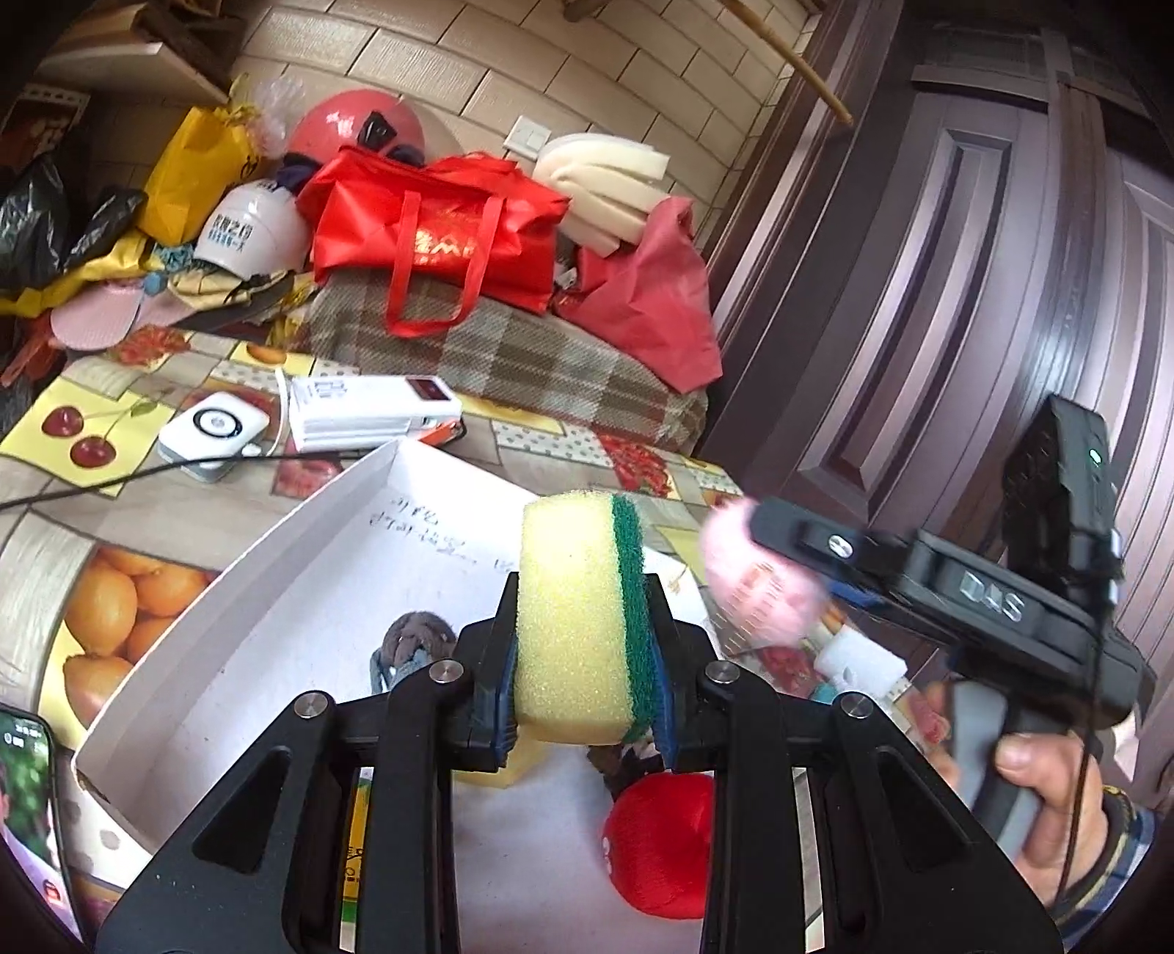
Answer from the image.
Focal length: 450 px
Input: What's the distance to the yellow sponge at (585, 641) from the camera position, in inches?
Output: 3.6
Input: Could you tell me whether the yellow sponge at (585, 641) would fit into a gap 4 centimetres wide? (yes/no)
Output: Yes.
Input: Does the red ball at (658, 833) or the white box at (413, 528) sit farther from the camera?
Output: white box
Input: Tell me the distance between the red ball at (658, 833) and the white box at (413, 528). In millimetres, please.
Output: 238
